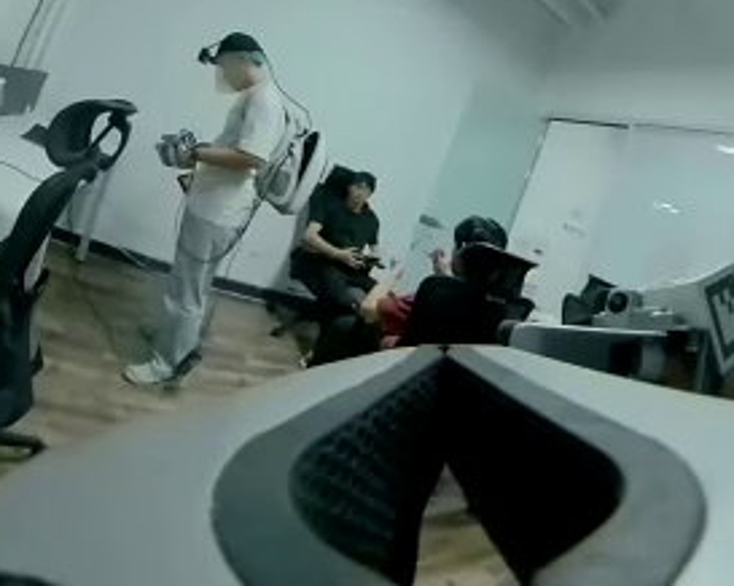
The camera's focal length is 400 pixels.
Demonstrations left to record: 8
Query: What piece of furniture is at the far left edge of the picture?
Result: A black office chair
Query: How far does the surface at [477, 208] lie from the point of view of this shot? Use a full sentence.
Result: The estimated depth of the surface at [477, 208] from the camera is 346 centimetres.
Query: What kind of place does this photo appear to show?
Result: It shows an office-like room with a wood-look floor and pale walls.
Query: i need the depth for the surface at [369, 116]
Use a full sentence.
Result: Along the camera's viewing axis, the surface at [369, 116] is 275 centimetres out.
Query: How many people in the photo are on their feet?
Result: One
Query: If I'm looking through this camera, how far away is the standing person at [216, 208]? Use a full sentence.
Result: The z-distance from the camera to the standing person at [216, 208] is 164 centimetres.
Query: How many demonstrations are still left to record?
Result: 8 demonstrations
